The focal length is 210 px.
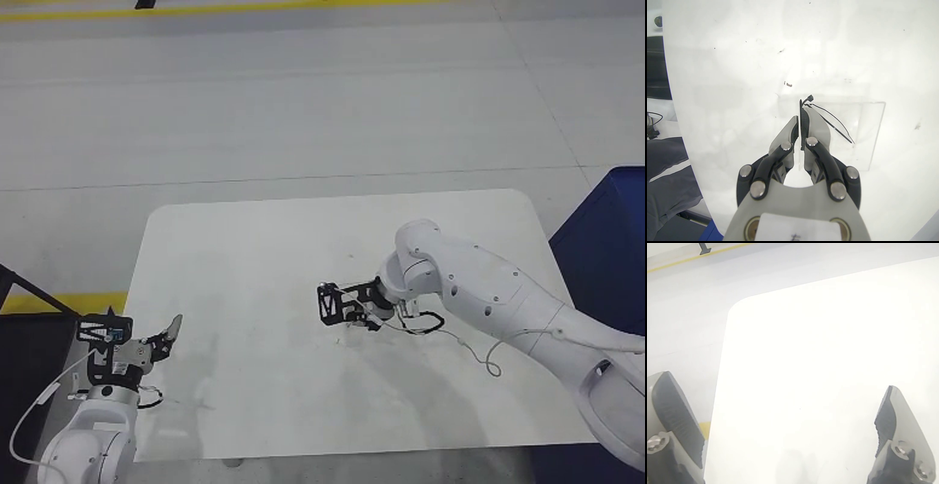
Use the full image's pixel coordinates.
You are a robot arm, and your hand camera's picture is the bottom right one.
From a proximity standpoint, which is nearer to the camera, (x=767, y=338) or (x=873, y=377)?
(x=873, y=377)

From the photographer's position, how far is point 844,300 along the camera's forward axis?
40.2 centimetres

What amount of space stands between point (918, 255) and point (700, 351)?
200.4cm

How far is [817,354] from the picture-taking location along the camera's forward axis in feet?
1.08

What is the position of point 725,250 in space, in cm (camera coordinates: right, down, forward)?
(-88.5, -148.1, 271.8)

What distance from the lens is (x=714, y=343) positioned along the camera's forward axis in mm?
1606

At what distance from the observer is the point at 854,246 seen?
2109 mm

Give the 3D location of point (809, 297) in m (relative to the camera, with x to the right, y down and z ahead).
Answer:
(0.032, -0.134, 0.427)

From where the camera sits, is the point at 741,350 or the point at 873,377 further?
the point at 741,350

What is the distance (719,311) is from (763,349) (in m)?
1.69

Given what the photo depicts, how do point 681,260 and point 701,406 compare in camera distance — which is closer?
point 701,406

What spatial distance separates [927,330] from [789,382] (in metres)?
0.23

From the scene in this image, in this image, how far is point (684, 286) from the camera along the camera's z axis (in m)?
2.29

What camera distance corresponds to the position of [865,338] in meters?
0.33

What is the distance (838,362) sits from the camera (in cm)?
30.9

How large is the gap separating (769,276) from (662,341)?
1163 mm

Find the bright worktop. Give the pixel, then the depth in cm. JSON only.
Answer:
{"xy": [842, 333], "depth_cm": 34.7}

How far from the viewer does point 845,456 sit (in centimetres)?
22.2
